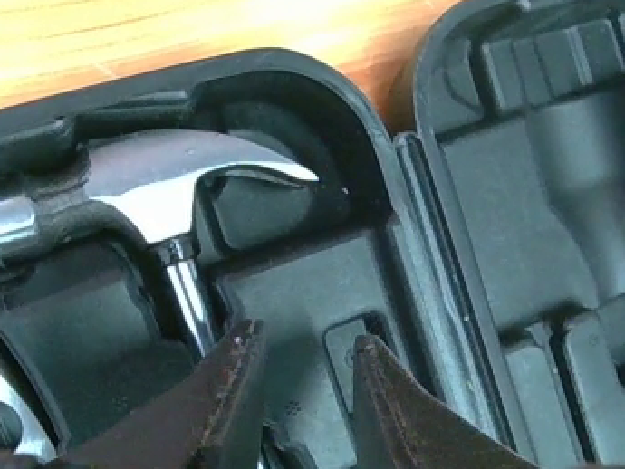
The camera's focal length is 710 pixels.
Query: What depth does the camera see the point at (35, 263) at?
Result: That's 15.5 cm.
Query: Going by depth from the camera, is the point at (549, 287) the nearer one relative to the point at (89, 428)? (Y/N)
Result: N.
Query: Which one is farther, camera-wise: the point at (162, 245) or the point at (207, 44)?
Result: The point at (207, 44) is more distant.
